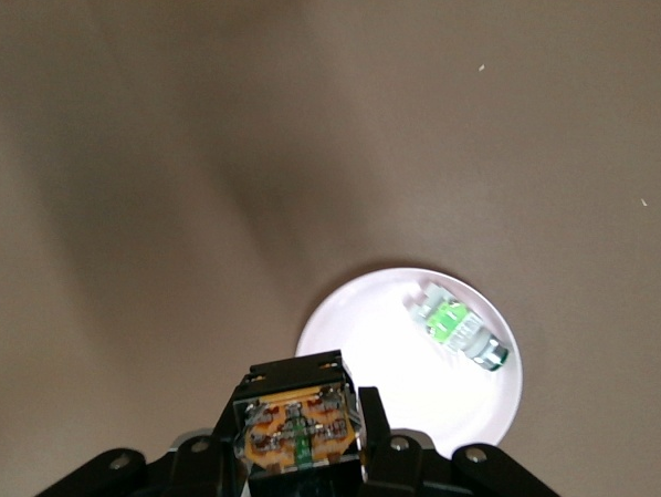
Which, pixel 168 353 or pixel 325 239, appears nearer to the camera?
pixel 325 239

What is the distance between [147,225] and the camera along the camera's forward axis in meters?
0.379

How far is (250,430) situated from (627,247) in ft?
1.130

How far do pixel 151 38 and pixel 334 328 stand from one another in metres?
0.290

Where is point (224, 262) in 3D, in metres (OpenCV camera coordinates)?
(-0.092, 0.013, 0.375)

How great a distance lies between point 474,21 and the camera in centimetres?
33.5

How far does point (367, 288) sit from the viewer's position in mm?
355

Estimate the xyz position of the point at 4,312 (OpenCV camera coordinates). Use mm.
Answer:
(-307, 60, 402)

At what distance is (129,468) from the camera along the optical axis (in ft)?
0.345

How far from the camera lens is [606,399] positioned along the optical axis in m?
0.352

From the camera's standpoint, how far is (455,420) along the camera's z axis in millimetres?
363

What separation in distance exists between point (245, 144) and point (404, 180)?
0.136 metres

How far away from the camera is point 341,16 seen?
34.5 cm

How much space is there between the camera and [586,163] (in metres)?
0.336

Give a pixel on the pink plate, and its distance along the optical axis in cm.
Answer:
(394, 355), 36.5 cm

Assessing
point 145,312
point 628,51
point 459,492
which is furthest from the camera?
point 145,312

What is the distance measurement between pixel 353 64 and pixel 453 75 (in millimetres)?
81

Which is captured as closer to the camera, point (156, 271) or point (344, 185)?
point (344, 185)

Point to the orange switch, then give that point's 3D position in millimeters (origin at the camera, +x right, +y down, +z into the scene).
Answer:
[296, 425], at (-9, 50, 119)
